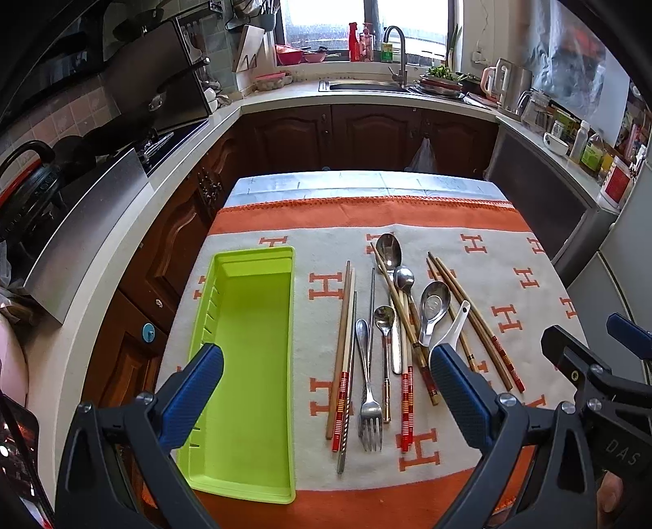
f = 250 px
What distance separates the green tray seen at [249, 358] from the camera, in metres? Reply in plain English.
0.281 meters, roughly.

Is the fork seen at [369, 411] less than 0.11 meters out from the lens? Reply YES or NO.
NO

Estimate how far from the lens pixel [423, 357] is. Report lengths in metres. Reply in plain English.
Somewhere near 0.264 meters.

